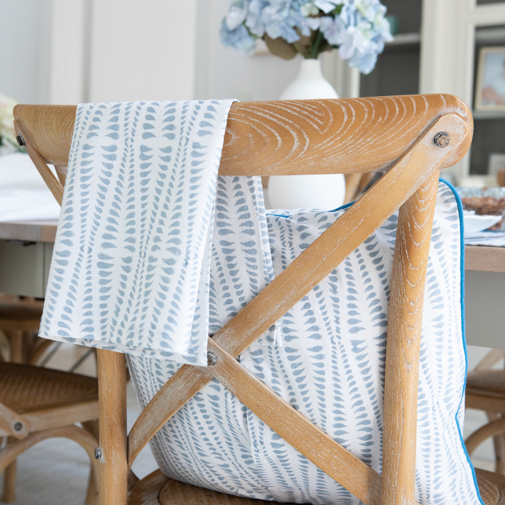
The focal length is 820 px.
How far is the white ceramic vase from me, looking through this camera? 46.7 inches.
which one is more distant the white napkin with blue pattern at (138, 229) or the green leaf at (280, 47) The green leaf.
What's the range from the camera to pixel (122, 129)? 30.2 inches.
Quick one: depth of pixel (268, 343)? 30.8 inches.
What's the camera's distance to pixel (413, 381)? 29.3 inches.
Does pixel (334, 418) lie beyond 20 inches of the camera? Yes.
